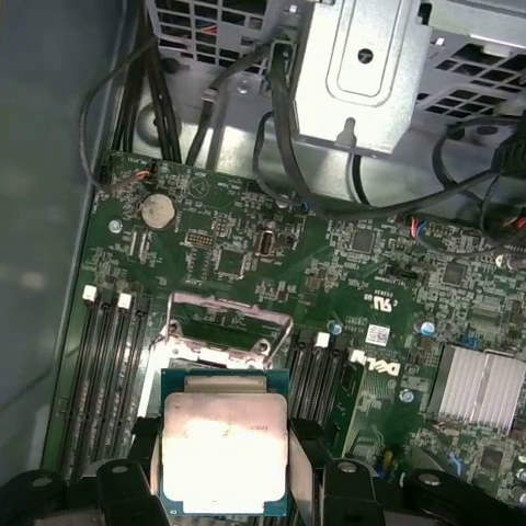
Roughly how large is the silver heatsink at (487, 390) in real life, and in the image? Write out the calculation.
Actual size ≈ 4.9 cm
Endpoints: (437, 378), (518, 398)
Apparent size = √((518 − 437)² + (398 − 378)²) = 83 px
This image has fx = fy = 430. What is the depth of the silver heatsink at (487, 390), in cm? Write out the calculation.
Distance from the camera = focal length × actual size / apparent size = 430 × 4.9 / 83 = 25.4 cm
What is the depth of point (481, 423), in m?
0.260
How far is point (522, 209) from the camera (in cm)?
25.2
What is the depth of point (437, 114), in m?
0.261
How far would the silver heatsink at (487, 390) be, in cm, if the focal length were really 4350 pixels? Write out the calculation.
Distance from the camera = focal length × actual size / apparent size = 4350 × 4.9 / 83 = 256.8 cm
